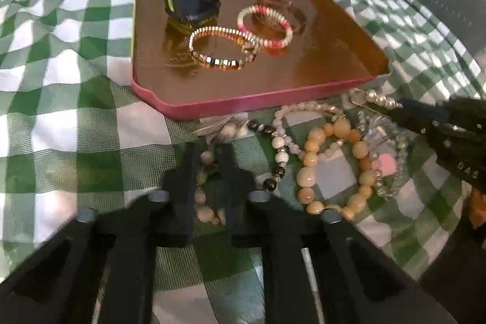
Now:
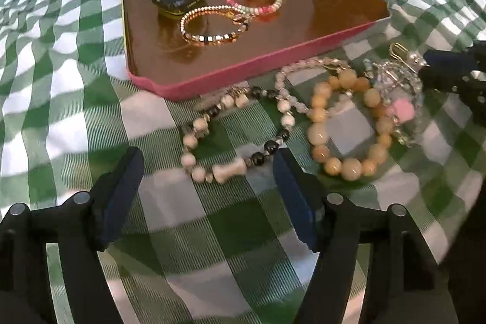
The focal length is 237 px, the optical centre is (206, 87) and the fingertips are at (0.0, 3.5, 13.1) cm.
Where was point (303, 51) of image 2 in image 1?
[305, 94]
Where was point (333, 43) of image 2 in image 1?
[333, 91]
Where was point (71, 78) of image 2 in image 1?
[69, 70]
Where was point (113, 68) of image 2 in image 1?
[114, 70]
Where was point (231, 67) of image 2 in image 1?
[236, 98]
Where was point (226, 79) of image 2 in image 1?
[228, 109]
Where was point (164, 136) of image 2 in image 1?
[158, 153]
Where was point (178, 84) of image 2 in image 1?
[181, 104]
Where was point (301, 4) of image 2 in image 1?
[309, 44]
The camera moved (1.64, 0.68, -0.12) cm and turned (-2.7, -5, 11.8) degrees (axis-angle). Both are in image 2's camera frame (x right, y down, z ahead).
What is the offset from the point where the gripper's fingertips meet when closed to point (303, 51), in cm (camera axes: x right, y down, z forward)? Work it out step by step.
In image 1: (305, 94)
Lens distortion: small
Without the rotation = (305, 94) rotated by (2.7, 5, -11.8) degrees = (328, 59)
Parallax in x = 328 - 303 = 25 px
Pixels from centre = 328 - 206 = 122 px
Depth = (focal length × move right - pixels from centre × move ahead) / parallax = (237 × 1.64 - 122 × (-0.12)) / 25 = (388.68 - (-14.64)) / 25 = 403.32 / 25 = 16.1 cm
Right of the camera ≈ 7.1 cm
Down from the camera ≈ -2.7 cm
Offset = (right, down, depth) - fingertips = (7.1, -2.7, 16.1) - (0.0, 3.5, 13.1) = (7.1, -6.2, 3.0) cm
Would the fingertips close on that exact spot? no
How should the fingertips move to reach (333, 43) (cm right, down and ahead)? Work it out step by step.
In image 1: (333, 91)
Lens distortion: large, but it has little effect on this depth
Without the rotation = (333, 91) rotated by (2.7, 5, -11.8) degrees = (358, 50)
Parallax in x = 358 - 333 = 25 px
Pixels from centre = 358 - 206 = 152 px
Depth = (focal length × move right - pixels from centre × move ahead) / parallax = (237 × 1.64 - 152 × (-0.12)) / 25 = (388.68 - (-18.24)) / 25 = 406.92 / 25 = 16.3 cm
Right of the camera ≈ 9.9 cm
Down from the camera ≈ -3.4 cm
Offset = (right, down, depth) - fingertips = (9.9, -3.4, 16.3) - (0.0, 3.5, 13.1) = (9.9, -6.9, 3.2) cm
Would the fingertips close on that exact spot? no
